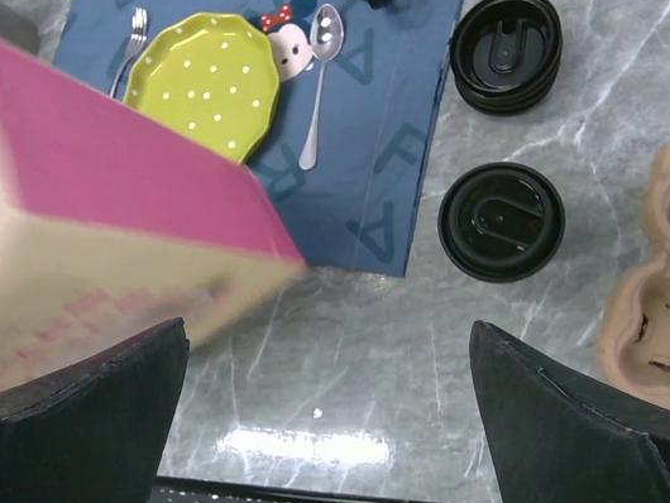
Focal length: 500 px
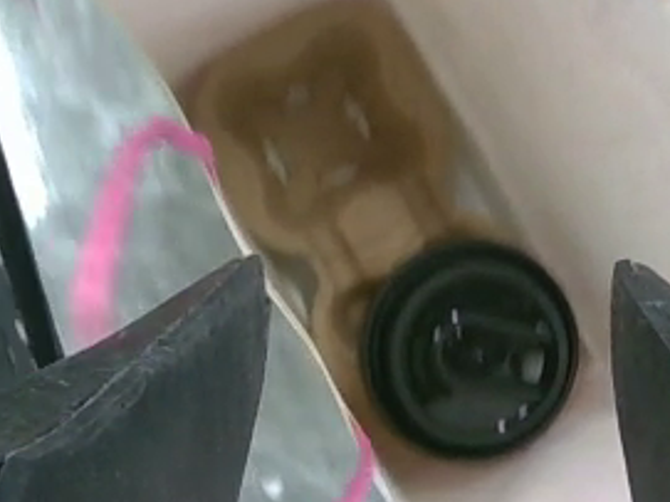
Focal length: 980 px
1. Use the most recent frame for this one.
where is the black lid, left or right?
right
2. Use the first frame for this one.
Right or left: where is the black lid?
right
